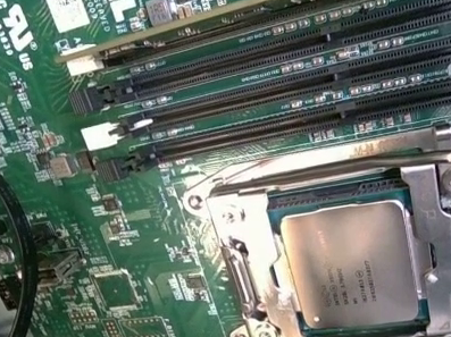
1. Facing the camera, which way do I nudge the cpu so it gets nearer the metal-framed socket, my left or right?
left
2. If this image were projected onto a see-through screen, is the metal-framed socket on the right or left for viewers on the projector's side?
right
